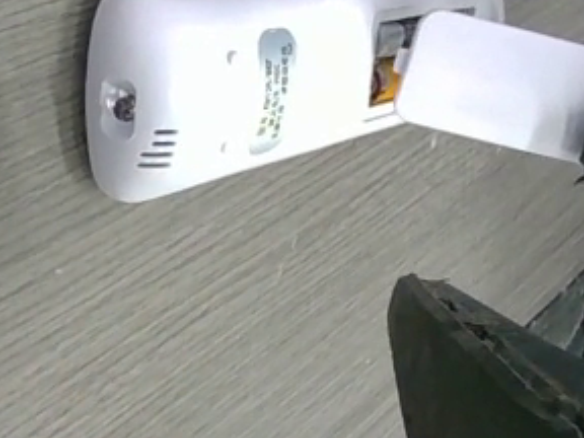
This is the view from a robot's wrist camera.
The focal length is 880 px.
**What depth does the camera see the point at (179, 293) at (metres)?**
about 0.22 metres

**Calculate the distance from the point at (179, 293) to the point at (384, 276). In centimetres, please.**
about 10 centimetres

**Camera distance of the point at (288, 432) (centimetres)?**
about 28 centimetres

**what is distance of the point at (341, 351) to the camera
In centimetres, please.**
about 29 centimetres

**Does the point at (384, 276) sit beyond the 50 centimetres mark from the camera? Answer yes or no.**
no

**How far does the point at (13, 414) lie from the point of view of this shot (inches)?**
about 7 inches

